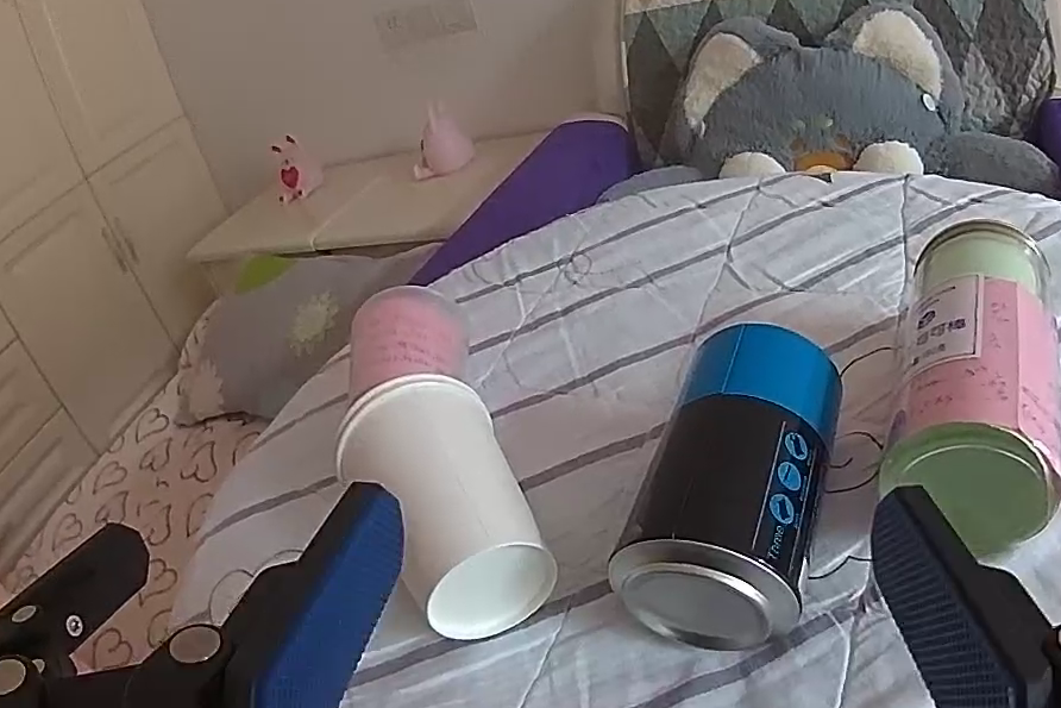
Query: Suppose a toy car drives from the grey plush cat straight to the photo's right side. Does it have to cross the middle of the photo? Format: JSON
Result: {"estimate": "no"}
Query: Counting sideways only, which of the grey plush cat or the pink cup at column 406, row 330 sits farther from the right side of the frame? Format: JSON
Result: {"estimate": "the pink cup"}
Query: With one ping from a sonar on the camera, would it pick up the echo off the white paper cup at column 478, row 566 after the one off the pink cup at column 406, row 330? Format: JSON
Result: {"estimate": "no"}
